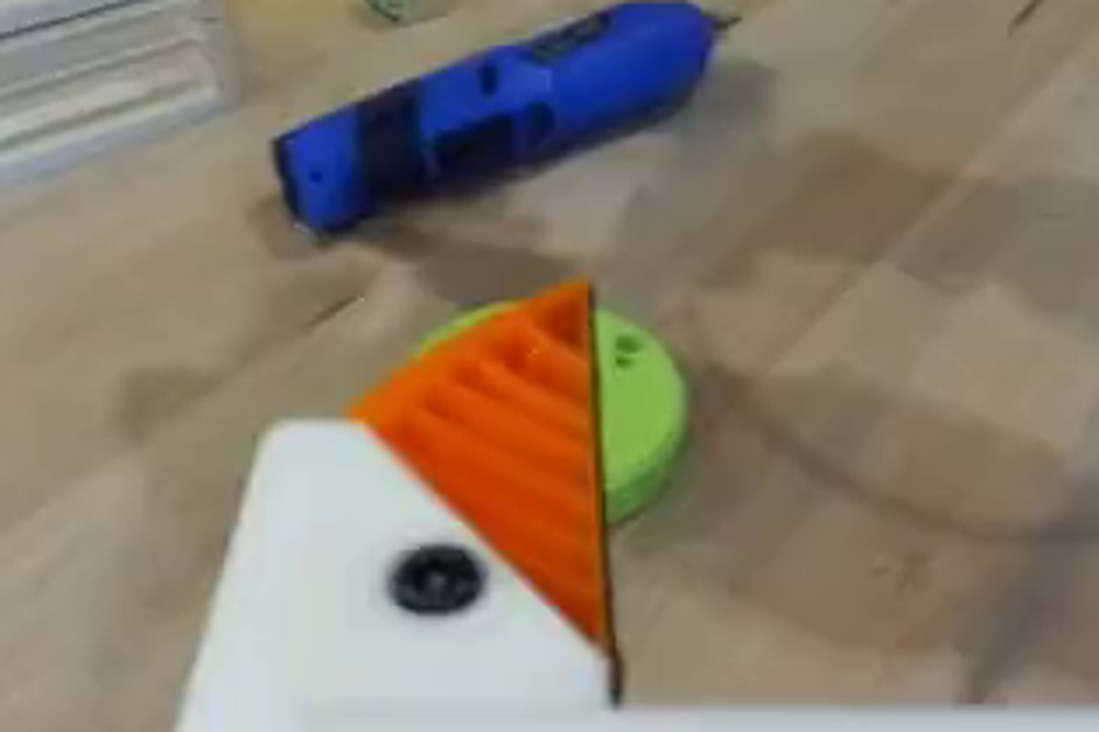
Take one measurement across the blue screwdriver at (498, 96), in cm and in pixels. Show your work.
True size ≈ 4.7 cm
Endpoints: (483, 53), (523, 166)
Size in the image = √((523 − 483)² + (166 − 53)²) = 120 px
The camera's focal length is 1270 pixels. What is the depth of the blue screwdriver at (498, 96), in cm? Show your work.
Distance from the camera = focal length × true size / size in the image = 1270 × 4.7 / 120 = 49.7 cm
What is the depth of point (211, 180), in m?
0.505
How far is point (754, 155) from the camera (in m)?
0.536
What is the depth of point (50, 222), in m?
0.480
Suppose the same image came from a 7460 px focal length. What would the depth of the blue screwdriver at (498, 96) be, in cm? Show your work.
Distance from the camera = focal length × true size / size in the image = 7460 × 4.7 / 120 = 292.2 cm
